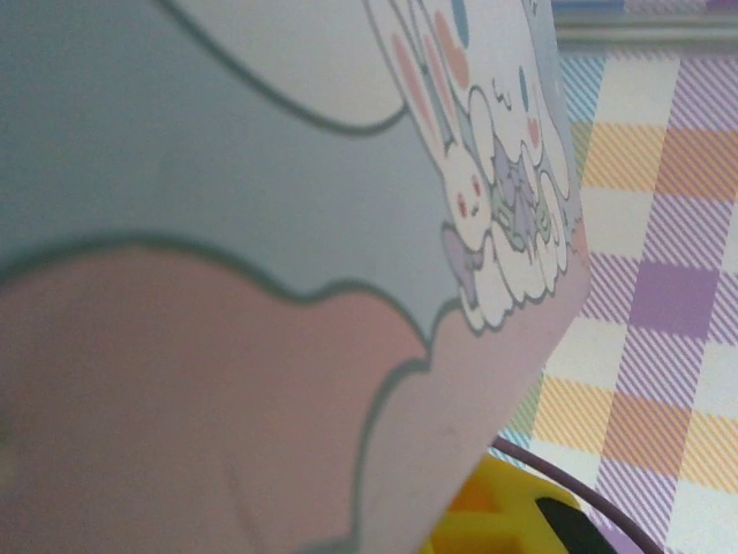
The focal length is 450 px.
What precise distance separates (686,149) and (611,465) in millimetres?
421

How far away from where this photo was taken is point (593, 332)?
602 mm

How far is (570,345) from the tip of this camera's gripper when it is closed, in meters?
0.591

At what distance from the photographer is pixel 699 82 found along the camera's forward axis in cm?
57.8

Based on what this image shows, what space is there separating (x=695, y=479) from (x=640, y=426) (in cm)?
8.3

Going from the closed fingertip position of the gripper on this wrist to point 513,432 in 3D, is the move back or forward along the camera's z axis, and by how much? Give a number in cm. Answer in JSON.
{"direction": "forward", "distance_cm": 53.4}

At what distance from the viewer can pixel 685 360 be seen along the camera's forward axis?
56.5cm

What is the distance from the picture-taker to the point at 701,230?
56.8 cm

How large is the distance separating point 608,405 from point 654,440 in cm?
6.6

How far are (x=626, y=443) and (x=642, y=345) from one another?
129 mm

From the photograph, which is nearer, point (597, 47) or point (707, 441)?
point (707, 441)

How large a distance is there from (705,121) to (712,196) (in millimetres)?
97

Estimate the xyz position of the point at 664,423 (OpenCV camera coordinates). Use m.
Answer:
(0.384, 0.183, 0.568)

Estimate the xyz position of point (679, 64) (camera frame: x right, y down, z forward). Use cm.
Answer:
(41.5, -28.1, 58.6)

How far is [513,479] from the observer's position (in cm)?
6.7

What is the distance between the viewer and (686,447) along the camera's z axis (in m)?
0.559

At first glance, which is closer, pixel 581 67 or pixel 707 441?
pixel 707 441

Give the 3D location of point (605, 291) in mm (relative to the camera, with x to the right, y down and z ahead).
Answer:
(325, 17, 600)

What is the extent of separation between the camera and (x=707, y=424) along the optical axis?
55.4cm

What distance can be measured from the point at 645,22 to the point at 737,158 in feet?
0.681

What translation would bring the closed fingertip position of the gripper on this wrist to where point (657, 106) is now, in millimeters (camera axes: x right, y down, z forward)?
(390, -262, 499)

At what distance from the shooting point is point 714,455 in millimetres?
549

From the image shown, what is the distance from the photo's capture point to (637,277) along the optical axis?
58.9 centimetres

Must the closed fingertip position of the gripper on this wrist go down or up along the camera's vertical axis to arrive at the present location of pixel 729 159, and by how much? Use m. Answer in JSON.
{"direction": "up", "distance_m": 0.184}
